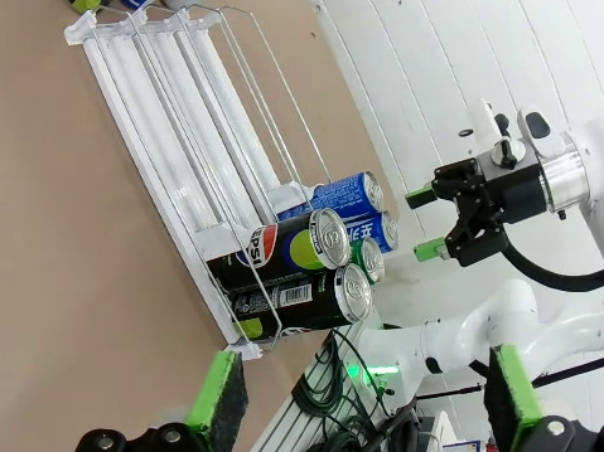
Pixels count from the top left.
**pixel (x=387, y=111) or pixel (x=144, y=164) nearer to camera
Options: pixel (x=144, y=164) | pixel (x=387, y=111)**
pixel (x=144, y=164)

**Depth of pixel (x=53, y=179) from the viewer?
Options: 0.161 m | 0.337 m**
0.337 m

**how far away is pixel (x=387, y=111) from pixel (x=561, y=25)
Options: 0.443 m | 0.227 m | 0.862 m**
0.862 m

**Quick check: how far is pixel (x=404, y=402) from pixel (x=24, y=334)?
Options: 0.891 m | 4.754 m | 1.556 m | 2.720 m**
0.891 m

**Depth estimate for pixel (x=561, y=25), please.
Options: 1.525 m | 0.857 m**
1.525 m

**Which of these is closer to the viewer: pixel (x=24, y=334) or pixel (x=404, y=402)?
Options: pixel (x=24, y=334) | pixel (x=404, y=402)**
pixel (x=24, y=334)

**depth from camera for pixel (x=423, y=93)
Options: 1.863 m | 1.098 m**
1.863 m

